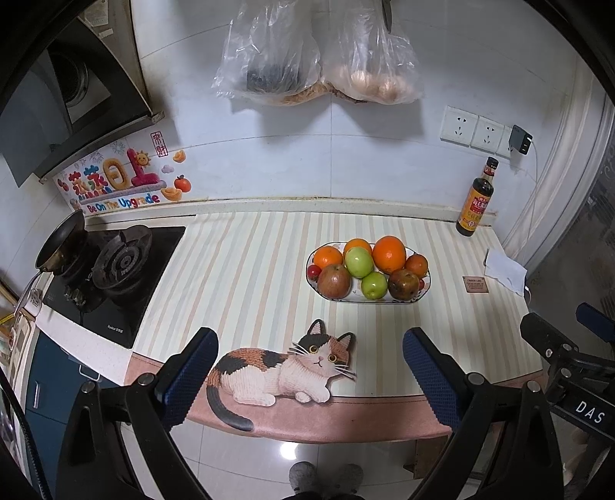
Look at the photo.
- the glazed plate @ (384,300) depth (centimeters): 45.8
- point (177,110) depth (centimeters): 43.2
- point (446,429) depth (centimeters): 29.5
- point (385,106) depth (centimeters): 41.3
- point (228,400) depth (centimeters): 36.0
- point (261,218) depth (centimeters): 65.9
